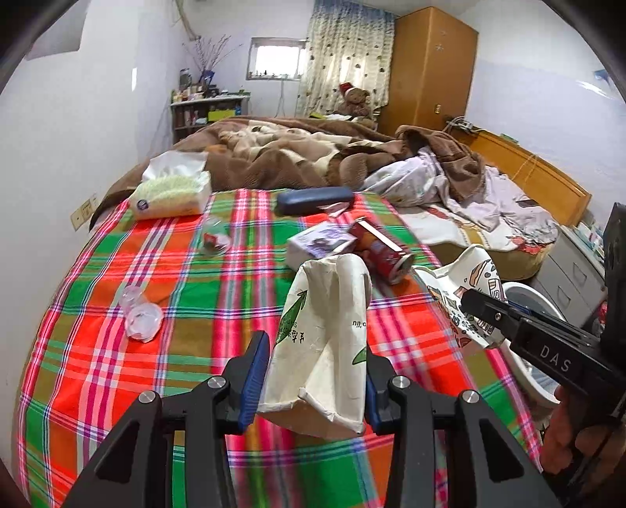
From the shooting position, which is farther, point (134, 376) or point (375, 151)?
point (375, 151)

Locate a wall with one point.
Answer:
[59, 156]

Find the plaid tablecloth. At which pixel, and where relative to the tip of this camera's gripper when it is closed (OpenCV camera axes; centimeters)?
[195,297], offset (-12.1, -1.0, 10.4)

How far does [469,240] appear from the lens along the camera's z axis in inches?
26.16

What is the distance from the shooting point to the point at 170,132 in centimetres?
165.4

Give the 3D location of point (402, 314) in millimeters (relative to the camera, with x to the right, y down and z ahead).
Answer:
(102, 45, 249)

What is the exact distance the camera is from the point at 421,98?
4.781 feet

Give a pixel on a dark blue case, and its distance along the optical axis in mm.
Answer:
[315,199], 382 mm

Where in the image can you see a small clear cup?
(213,238)

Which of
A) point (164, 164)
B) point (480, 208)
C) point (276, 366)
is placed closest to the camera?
point (276, 366)

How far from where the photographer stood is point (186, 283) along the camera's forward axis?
246 millimetres

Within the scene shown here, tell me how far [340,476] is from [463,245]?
28.83 inches

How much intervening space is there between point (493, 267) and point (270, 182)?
0.503 meters

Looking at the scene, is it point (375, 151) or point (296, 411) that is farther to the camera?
point (375, 151)

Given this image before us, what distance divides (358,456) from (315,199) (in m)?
0.357

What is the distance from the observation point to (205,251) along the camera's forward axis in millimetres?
292

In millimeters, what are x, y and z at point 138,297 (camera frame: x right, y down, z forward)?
(-191, 26, 217)

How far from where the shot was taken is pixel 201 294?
9.38 inches

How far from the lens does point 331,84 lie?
190.7 cm

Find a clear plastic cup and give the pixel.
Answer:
(139, 312)

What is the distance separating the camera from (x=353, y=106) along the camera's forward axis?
2.039 metres

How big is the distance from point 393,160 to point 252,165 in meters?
0.486

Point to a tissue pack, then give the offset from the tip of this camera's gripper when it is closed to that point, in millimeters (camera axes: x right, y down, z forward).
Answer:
[171, 191], offset (-222, -168, 194)
